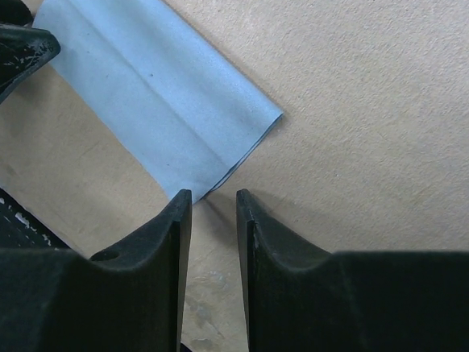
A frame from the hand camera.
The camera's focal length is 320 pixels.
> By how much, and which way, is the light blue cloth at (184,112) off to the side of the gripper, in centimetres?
left 1.4cm
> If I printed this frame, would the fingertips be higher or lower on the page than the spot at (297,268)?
higher
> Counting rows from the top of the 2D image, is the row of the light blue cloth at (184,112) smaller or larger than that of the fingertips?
smaller
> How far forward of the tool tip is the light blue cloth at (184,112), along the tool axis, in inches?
1.3in
